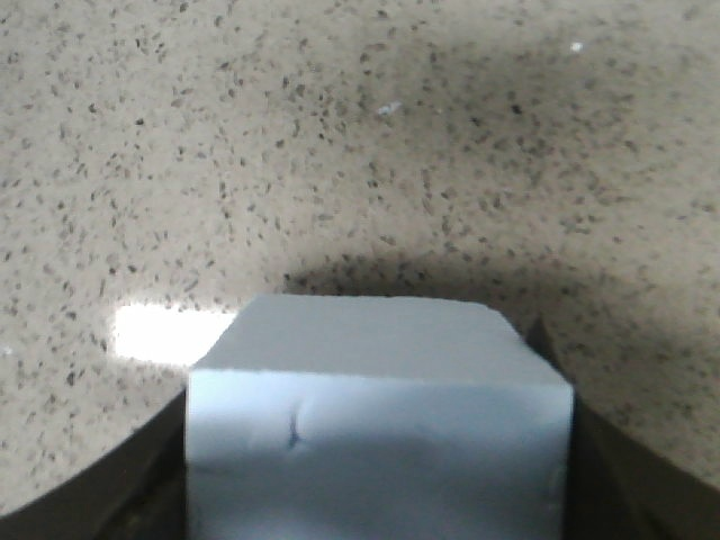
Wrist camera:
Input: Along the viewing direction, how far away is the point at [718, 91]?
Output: about 15 cm
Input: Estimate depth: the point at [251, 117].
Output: about 16 cm
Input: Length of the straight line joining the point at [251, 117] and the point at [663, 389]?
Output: about 14 cm
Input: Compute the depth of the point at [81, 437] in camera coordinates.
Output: about 16 cm
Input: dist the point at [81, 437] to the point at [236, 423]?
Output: about 10 cm
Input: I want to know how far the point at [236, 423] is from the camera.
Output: about 8 cm
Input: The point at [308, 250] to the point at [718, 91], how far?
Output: about 12 cm
